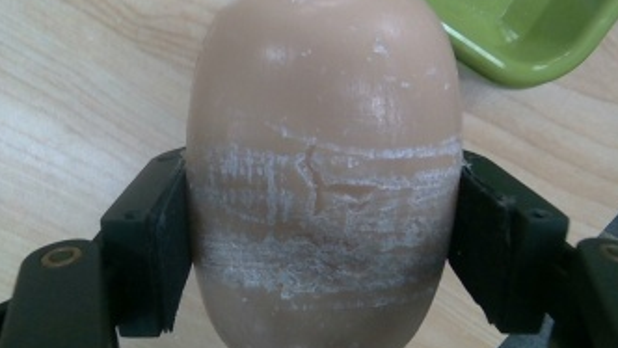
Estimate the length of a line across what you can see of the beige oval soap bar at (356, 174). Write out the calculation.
Physical size ≈ 5.4 cm
Edge pixels: (188, 174), (458, 174)
Size in the image = 458 − 188 = 270 px
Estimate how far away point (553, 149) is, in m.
0.160
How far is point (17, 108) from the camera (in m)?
0.145
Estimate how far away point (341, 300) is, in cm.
7.9
